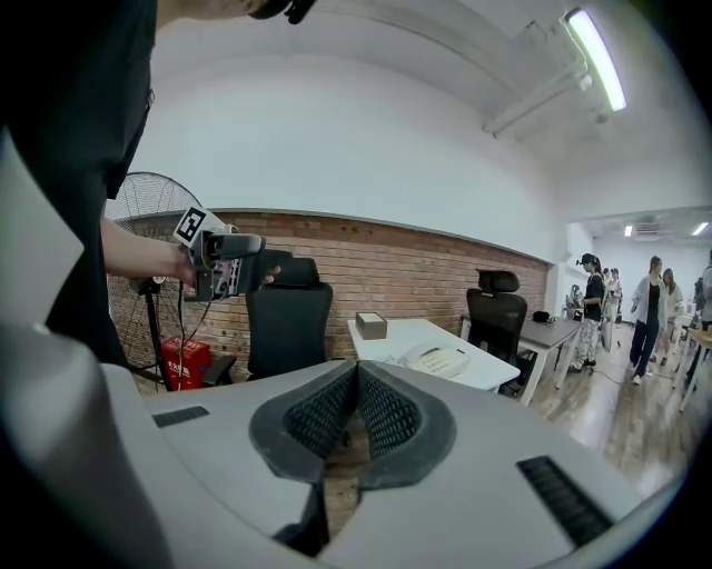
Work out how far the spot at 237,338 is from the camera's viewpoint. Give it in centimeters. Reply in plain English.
The spot at 237,338 has a depth from the camera of 101.7 centimetres.
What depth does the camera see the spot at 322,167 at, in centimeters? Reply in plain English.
From where the picture was taken, the spot at 322,167 is about 96.4 centimetres away.
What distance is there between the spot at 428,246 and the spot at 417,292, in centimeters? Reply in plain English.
The 3D distance between the spot at 428,246 and the spot at 417,292 comes to 39.1 centimetres.
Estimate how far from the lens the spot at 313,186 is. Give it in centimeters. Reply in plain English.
The range from the camera to the spot at 313,186 is 96.4 centimetres.
